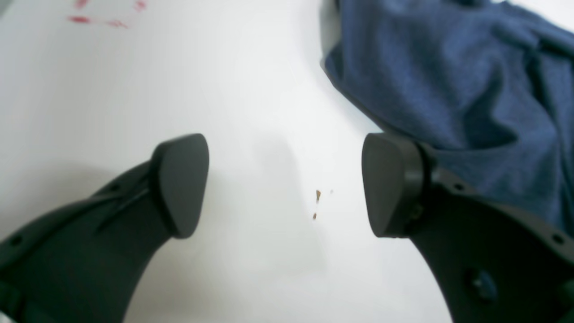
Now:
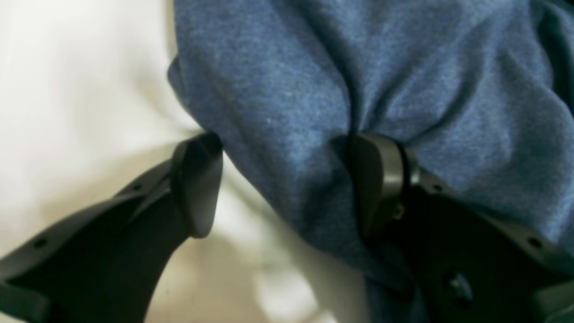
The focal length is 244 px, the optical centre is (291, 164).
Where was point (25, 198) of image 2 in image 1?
[232, 107]
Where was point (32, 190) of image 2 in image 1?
[236, 104]
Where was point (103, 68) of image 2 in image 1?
[274, 61]
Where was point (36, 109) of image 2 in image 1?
[240, 73]
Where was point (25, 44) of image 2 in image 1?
[238, 46]
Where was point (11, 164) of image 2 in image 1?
[226, 93]
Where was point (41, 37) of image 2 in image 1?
[246, 44]
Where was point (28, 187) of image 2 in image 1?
[233, 103]
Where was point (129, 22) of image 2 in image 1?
[288, 45]
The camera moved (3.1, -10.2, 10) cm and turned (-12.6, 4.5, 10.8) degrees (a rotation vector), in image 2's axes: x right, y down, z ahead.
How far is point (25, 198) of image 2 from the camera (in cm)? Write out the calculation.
Same point in image 1: (232, 107)
Lens distortion: too large to triangulate
Depth ≈ 10.3 cm
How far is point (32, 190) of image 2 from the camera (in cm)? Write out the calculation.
Same point in image 1: (236, 104)
Lens distortion: small
Without the rotation = (236, 104) rotated by (12.6, -4.5, -10.8) degrees = (193, 56)
Disparity in x = 193 − 32 = 161 px
Pixels from centre = 193 − 291 = -98 px
Depth = (focal length × move right − pixels from centre × move ahead) ÷ disparity = (244 × 3.1 − (-98) × 10) ÷ 161 = (756.4 − (-980)) ÷ 161 = 1736.4 ÷ 161 = 10.8 cm
